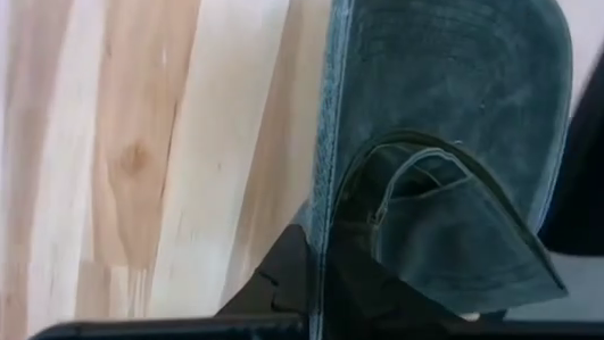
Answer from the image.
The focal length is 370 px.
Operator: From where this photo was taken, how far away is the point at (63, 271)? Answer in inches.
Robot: The depth is 9.1 in.
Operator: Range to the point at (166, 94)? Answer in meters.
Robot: The point at (166, 94) sits about 0.221 m away.
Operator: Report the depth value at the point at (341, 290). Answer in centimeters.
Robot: Around 7.5 cm.
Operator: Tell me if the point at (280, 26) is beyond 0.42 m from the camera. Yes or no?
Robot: no
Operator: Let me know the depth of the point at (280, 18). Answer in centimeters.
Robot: It's roughly 22.6 cm from the lens.
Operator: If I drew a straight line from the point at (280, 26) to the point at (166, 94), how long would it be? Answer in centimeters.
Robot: Straight line: 8.1 cm.
